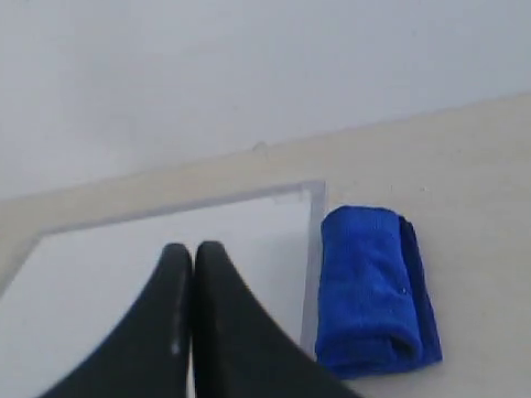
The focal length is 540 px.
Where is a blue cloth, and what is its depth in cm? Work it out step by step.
Location: (374, 292)
Endpoints: (319, 295), (425, 283)
Size in the image = √((425 - 319)² + (295 - 283)²) = 107 px
Actual size ≈ 8.1 cm
Depth = focal length · actual size / size in the image = 540 · 8.1 / 107 = 40.9 cm
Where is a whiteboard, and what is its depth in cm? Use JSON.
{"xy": [122, 270], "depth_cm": 61.1}
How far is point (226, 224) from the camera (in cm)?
61.0
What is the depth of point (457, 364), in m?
0.372
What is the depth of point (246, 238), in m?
0.575
